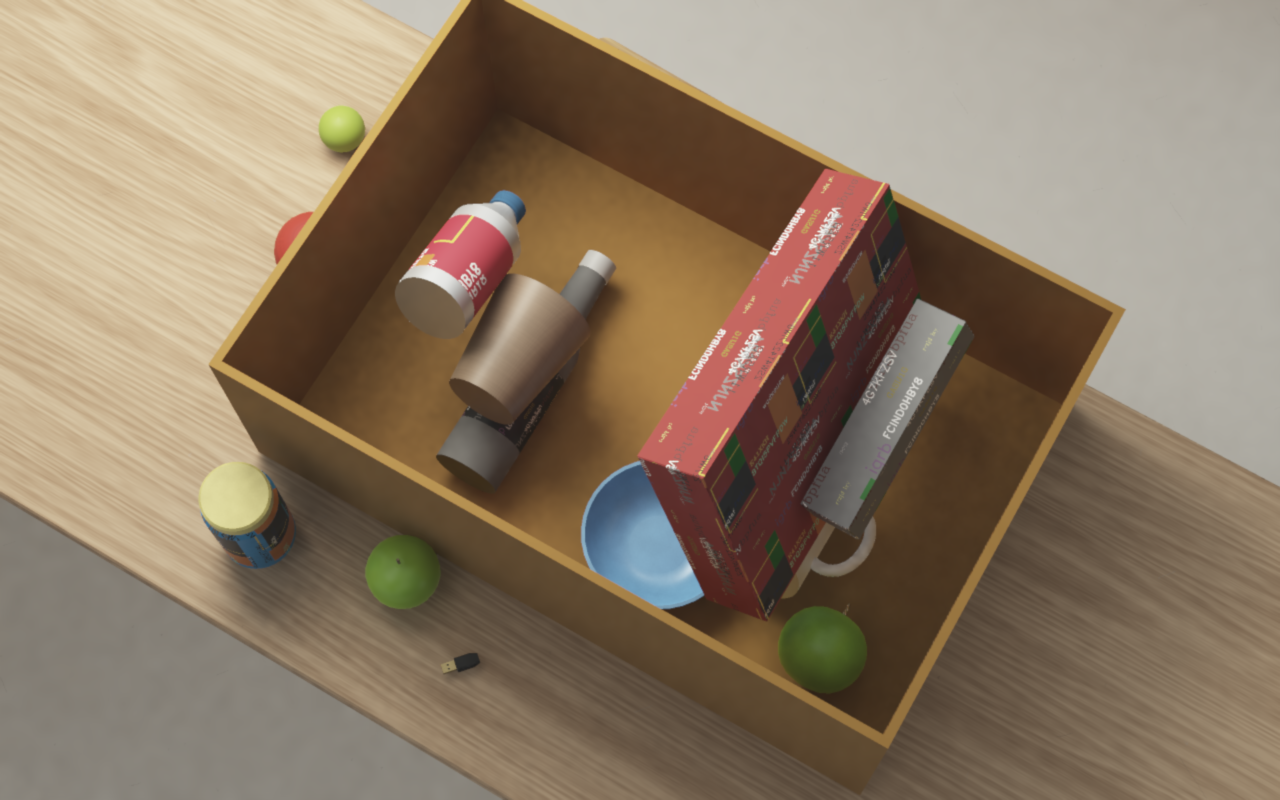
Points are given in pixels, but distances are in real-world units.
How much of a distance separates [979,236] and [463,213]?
0.422 meters

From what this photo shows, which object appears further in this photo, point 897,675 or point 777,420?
point 897,675

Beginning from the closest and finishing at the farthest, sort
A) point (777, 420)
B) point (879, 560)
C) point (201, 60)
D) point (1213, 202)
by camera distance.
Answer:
point (777, 420), point (879, 560), point (201, 60), point (1213, 202)

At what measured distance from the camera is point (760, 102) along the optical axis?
9.038 feet

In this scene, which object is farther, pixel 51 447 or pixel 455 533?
pixel 51 447

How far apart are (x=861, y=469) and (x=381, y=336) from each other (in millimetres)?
486

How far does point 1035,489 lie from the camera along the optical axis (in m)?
1.812

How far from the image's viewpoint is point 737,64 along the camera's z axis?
9.101 feet

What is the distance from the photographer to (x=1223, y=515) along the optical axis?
5.917ft

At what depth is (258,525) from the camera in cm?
169.6

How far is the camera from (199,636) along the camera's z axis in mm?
2517

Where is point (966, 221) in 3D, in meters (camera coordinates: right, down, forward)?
(0.424, -0.232, 2.695)

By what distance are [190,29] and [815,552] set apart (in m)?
0.787

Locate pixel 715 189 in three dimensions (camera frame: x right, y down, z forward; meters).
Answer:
(0.067, -0.186, 1.832)

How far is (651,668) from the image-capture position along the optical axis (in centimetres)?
172.9

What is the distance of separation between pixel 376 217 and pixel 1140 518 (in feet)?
2.332

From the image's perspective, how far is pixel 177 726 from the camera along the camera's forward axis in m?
2.480

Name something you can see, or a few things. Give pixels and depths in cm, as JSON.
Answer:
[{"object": "bottle", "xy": [462, 266], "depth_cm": 167.7}, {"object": "box", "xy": [888, 418], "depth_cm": 162.1}]
